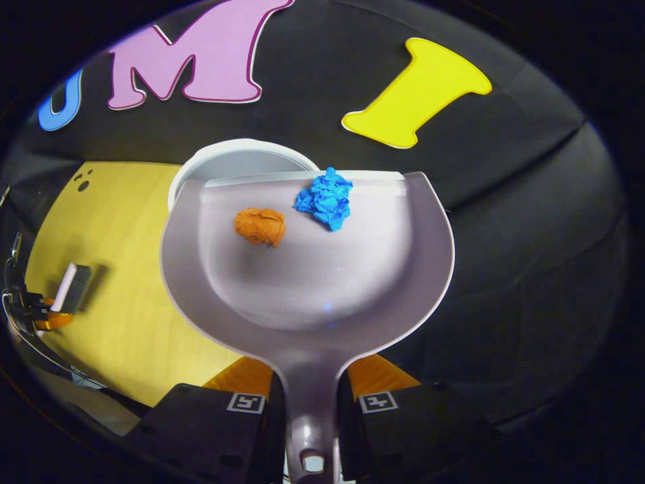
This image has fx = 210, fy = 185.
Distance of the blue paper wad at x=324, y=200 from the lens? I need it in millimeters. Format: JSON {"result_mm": 163}
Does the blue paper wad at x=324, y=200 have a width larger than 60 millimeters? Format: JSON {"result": false}
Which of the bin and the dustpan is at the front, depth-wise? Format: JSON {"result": "dustpan"}
